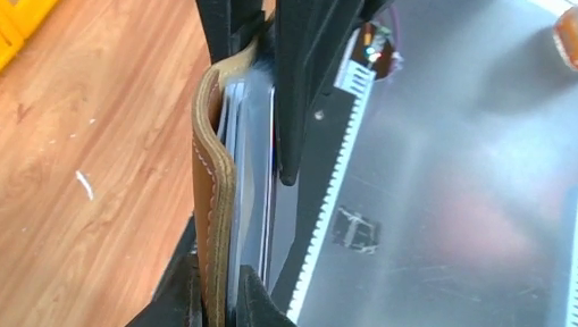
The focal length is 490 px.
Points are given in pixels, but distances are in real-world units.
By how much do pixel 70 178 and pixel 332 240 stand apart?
0.289m

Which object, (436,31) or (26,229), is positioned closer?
(26,229)

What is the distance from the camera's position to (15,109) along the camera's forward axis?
47.3 centimetres

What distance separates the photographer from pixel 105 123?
1.656 ft

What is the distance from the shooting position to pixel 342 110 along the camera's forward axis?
628 millimetres

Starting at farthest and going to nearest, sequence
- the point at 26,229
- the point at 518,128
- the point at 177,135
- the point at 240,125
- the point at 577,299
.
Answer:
the point at 518,128 > the point at 577,299 > the point at 177,135 > the point at 26,229 > the point at 240,125

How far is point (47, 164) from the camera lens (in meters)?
0.465

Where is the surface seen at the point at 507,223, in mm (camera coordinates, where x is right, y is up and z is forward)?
(276, -78, 663)

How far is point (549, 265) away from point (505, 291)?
0.274 feet

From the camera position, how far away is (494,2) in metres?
0.818

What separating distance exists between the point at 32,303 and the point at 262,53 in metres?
0.381

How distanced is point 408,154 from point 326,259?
18.6 centimetres

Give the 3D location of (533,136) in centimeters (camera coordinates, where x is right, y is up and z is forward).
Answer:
(33.8, 3.5, 74.1)

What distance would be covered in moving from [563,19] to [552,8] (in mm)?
55

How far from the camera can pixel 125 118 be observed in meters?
0.516

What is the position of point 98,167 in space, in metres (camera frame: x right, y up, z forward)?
(-0.196, -0.004, 0.484)

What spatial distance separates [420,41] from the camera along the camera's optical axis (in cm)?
72.7

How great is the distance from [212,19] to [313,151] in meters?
0.450

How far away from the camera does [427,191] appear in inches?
24.97

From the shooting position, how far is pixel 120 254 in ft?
1.513

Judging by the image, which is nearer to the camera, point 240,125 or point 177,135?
point 240,125

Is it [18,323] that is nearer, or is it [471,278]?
[18,323]

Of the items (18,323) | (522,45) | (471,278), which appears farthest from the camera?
(522,45)
